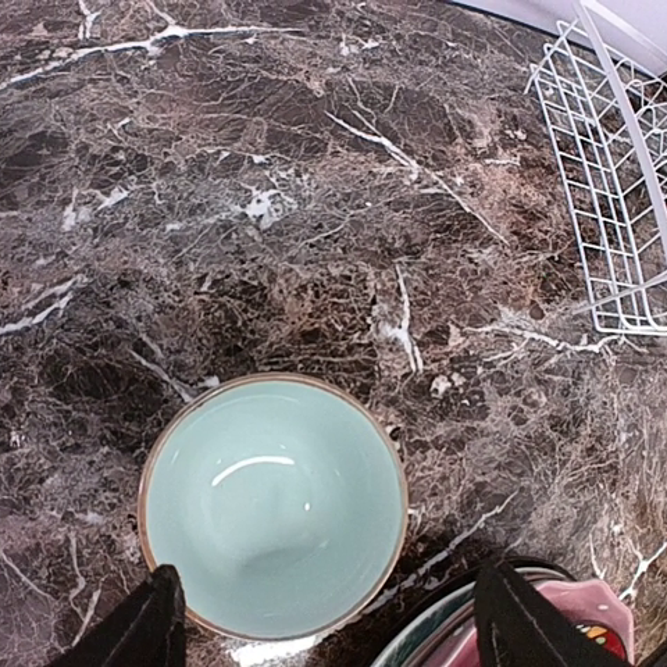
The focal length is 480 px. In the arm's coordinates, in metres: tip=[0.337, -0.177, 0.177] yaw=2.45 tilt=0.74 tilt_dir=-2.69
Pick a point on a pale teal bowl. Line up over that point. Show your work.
Pale teal bowl: pixel (271, 499)
Where the gripper would land: (230, 513)
Gap right in the image ≈ 0.021 m
Gap up in the image ≈ 0.007 m
Image right, in the arm's axes = (cos(yaw), sin(yaw)) = (cos(2.45), sin(2.45)) = (-0.770, 0.638)
Image up, in the arm's axes = (-sin(yaw), cos(yaw)) = (-0.638, -0.770)
Move = gap right × image right + gap up × image up = 0.021 × (-0.770, 0.638) + 0.007 × (-0.638, -0.770) = (-0.021, 0.008) m
New position = tip + move = (0.337, -0.177) + (-0.021, 0.008) = (0.316, -0.169) m
Length of the move = √((-0.021)² + 0.008²) = 0.022 m
Lined up to begin with (within 0.02 m)? 0.022 ≥ 0.02, so no
